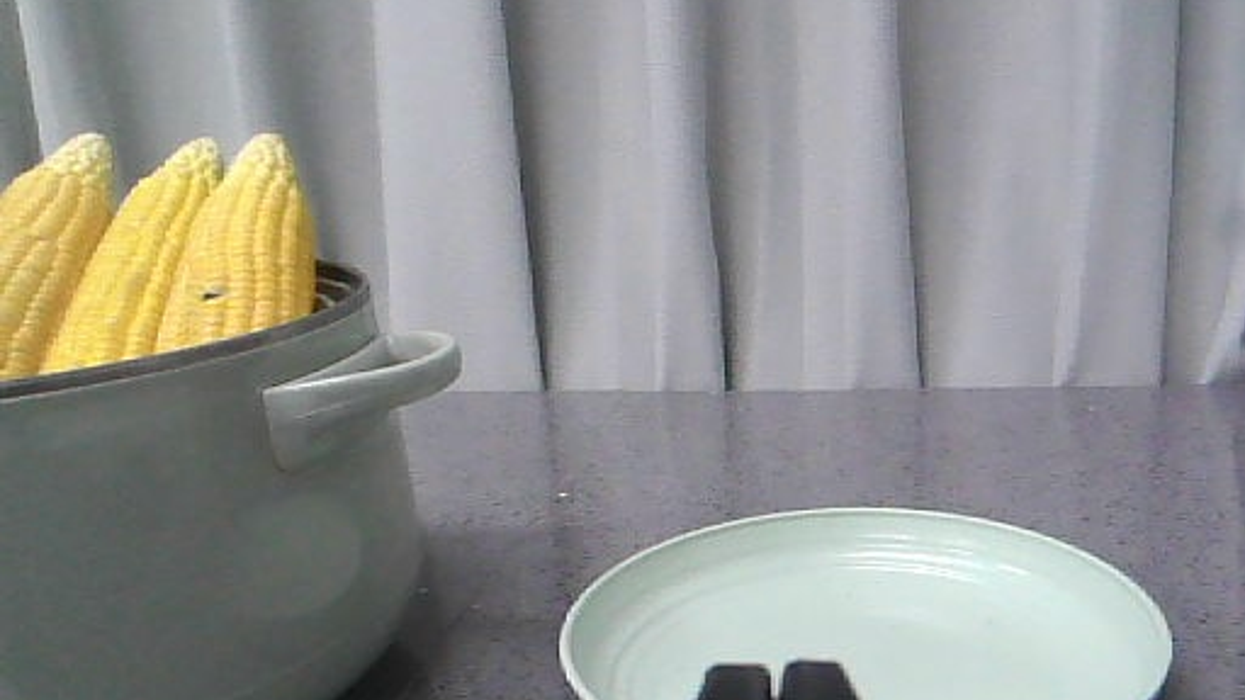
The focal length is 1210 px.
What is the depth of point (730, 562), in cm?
47.2
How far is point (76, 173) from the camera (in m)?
0.465
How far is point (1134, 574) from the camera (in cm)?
49.7
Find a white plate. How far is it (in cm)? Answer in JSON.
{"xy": [1003, 657], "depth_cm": 41.2}
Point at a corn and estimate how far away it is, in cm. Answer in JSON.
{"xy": [115, 307], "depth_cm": 41.8}
